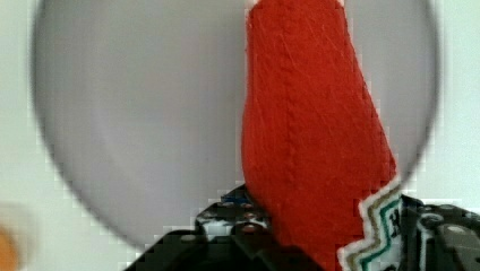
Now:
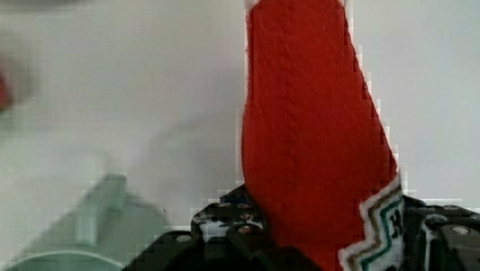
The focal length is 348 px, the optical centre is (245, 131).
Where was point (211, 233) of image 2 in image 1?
moved
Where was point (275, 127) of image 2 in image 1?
moved
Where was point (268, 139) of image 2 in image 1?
moved
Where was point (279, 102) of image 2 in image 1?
moved
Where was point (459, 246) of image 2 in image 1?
on the gripper
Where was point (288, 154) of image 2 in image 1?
moved
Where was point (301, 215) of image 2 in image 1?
moved
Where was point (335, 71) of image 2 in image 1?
moved
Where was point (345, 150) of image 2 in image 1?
moved
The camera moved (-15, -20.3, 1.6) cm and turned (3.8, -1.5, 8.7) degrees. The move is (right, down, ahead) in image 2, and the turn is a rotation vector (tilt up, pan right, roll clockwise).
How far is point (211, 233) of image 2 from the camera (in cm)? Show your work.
In image 1: it moved, so can't triangulate
Depth ≈ 11.2 cm
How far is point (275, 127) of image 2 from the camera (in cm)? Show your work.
In image 1: it moved, so can't triangulate
Depth ≈ 14.9 cm
